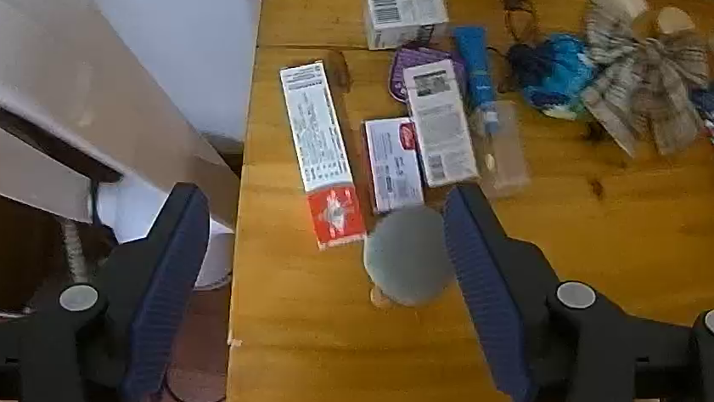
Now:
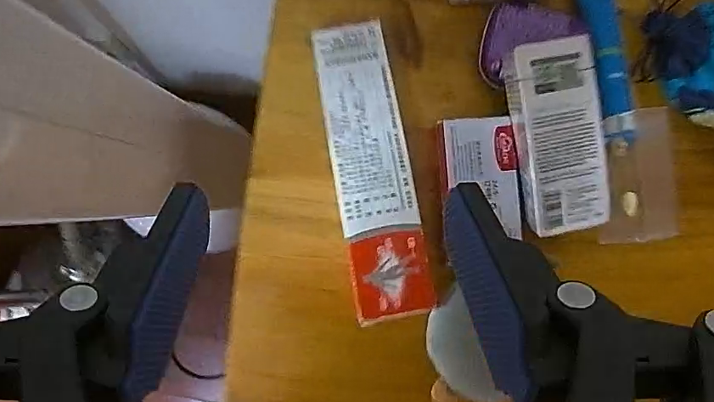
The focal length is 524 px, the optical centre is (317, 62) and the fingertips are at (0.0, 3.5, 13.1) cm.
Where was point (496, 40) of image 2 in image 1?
[398, 70]
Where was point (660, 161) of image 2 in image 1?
[513, 137]
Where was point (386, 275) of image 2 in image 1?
[333, 214]
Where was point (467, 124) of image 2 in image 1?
[381, 123]
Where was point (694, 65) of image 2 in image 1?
[543, 77]
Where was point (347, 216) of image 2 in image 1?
[306, 178]
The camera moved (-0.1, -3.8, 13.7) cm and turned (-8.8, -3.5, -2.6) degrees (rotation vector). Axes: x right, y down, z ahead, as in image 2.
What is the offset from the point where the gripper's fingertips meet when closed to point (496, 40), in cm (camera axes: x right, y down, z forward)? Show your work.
Same point in image 1: (398, 70)
Lens distortion: too large to triangulate
Depth by eye ≈ 24.0 cm
Right of the camera ≈ 8.5 cm
Down from the camera ≈ -1.1 cm
From the fingertips = (right, down, depth) - fingertips = (8.5, -1.1, 24.0) - (0.0, 3.5, 13.1) = (8.5, -4.6, 10.9) cm
Between the fingers? no
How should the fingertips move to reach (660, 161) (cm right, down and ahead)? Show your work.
Same point in image 1: (513, 137)
Lens distortion: too large to triangulate
Depth by eye ≈ 20.0 cm
Right of the camera ≈ 15.8 cm
Down from the camera ≈ 4.5 cm
From the fingertips = (right, down, depth) - fingertips = (15.8, 4.5, 20.0) - (0.0, 3.5, 13.1) = (15.8, 1.0, 6.9) cm
Between the fingers? no
